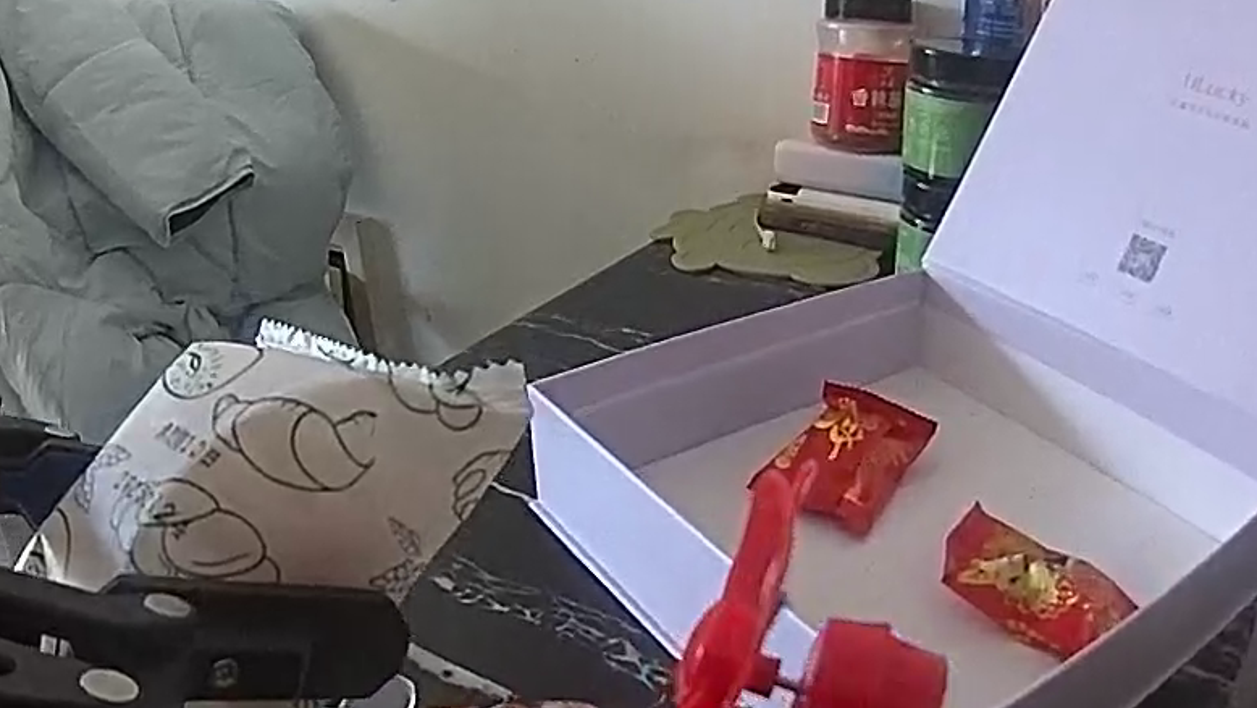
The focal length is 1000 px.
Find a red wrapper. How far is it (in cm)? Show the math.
Position in the image: (860, 440)
Endpoints: (809, 425), (896, 484)
Span in the image = √((896 - 809)² + (484 - 425)²) = 105 px
Physical span ≈ 4.4 cm
Depth = focal length · physical span / span in the image = 1000 · 4.4 / 105 = 41.9 cm
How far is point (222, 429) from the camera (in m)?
0.150
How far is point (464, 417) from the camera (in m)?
0.163
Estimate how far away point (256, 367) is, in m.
0.163
